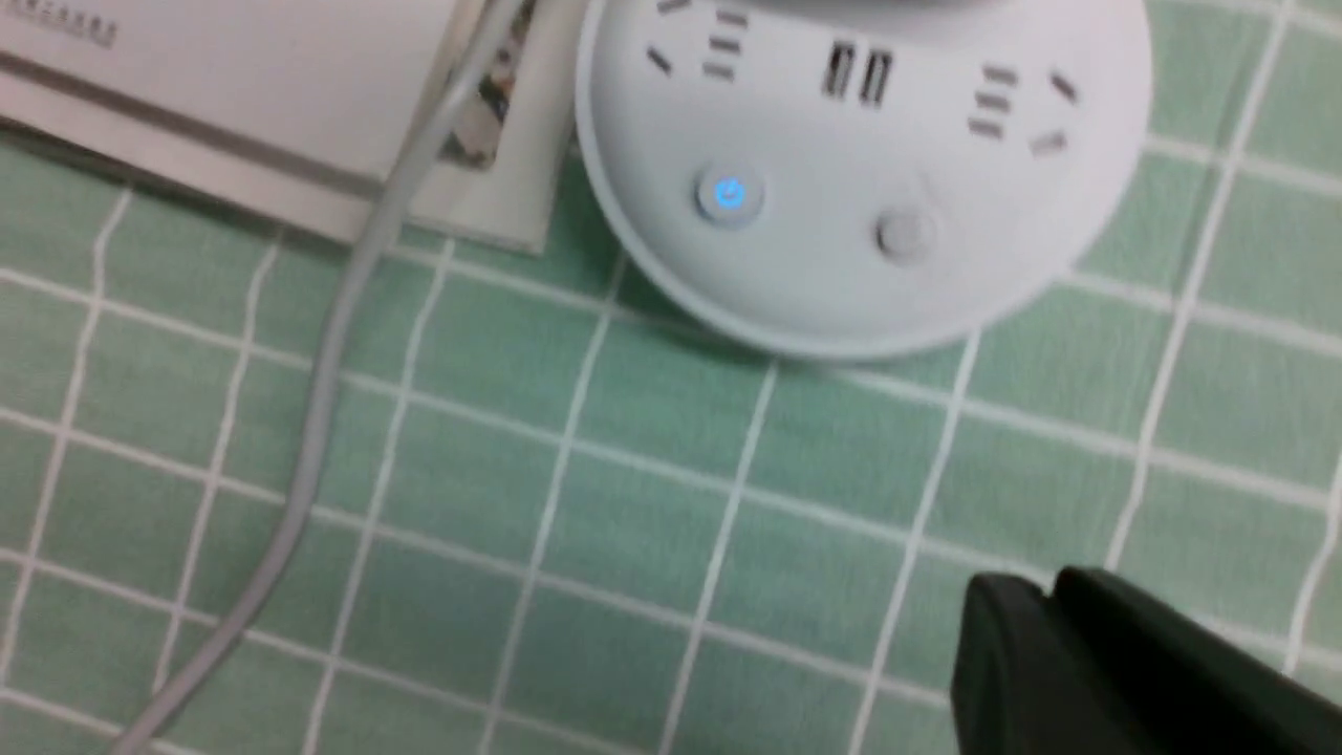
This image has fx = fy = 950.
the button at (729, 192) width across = 1.6 centimeters.
